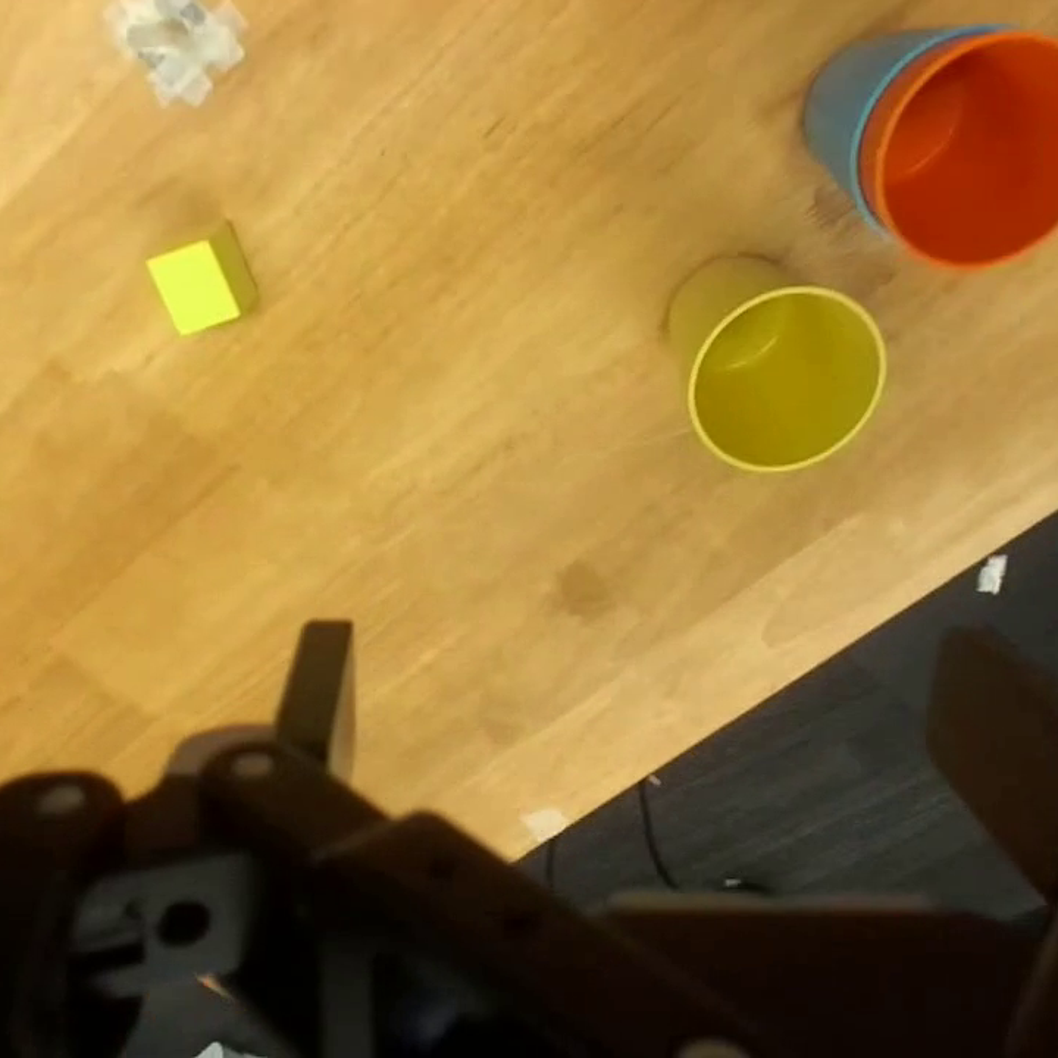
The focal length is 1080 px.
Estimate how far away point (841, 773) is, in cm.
159.2
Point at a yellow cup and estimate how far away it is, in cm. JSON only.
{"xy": [775, 340], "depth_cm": 49.1}
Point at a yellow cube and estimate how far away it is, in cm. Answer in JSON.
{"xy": [200, 274], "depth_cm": 44.7}
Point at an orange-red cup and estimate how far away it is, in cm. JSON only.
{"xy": [983, 134], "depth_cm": 40.9}
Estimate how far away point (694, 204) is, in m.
0.470
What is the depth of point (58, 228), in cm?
46.2
